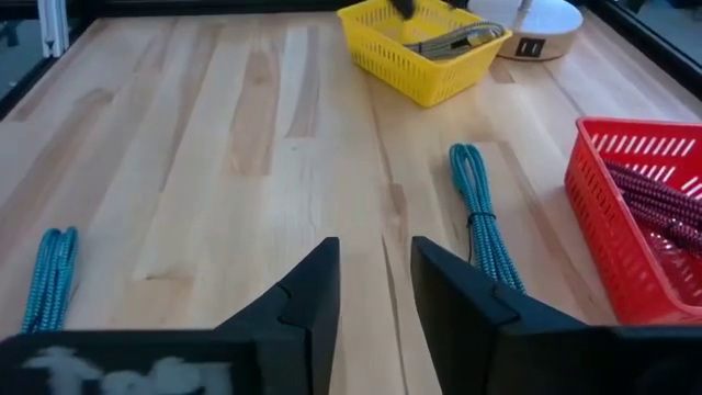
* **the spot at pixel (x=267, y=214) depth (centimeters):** 28
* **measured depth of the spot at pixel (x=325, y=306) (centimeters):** 7
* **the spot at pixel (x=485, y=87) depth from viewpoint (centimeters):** 39
